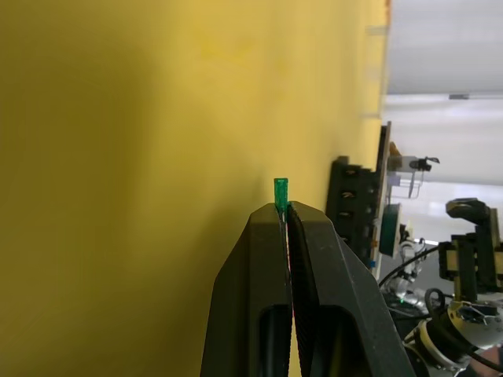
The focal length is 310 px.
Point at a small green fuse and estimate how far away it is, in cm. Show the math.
Location: (281, 192)
Endpoints: (280, 177), (280, 214)
Span in pixels = 214 − 177 = 37 px
Physical span ≈ 1.1 cm
Depth = focal length × physical span / span in pixels = 310 × 1.1 / 37 = 9.2 cm
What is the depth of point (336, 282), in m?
0.060
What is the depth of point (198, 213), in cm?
8.4
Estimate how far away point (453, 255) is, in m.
0.353
